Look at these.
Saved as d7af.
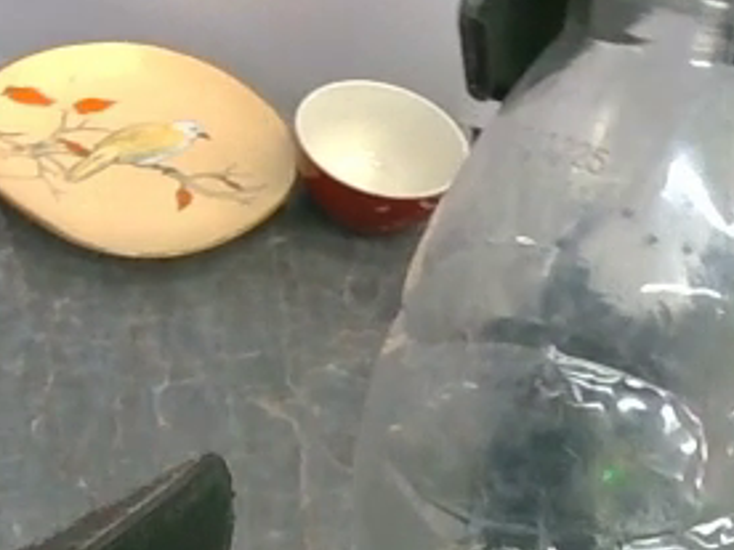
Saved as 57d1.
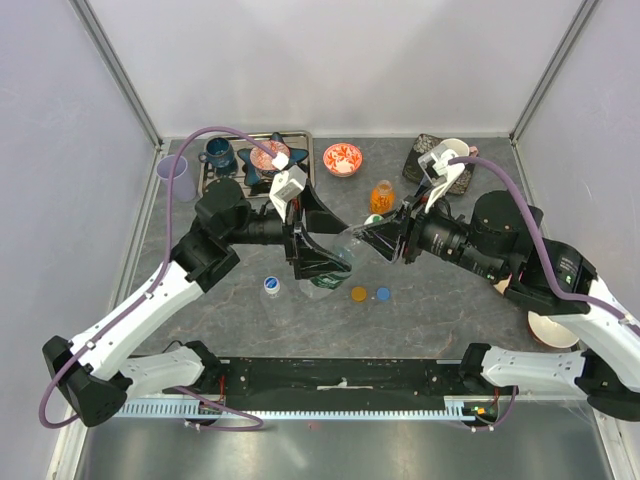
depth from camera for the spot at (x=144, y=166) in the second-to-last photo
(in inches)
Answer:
28.1
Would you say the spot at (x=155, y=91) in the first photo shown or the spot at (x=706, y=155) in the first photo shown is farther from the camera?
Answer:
spot at (x=155, y=91) in the first photo shown
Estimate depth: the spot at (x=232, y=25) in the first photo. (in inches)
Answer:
31.0
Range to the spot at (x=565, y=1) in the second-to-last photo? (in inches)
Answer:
5.1
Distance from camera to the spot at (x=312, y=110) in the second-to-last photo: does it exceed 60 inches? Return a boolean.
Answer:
False
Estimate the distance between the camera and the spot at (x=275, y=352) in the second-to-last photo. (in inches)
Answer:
25.1
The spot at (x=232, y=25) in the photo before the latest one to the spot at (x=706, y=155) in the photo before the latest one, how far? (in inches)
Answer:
28.1
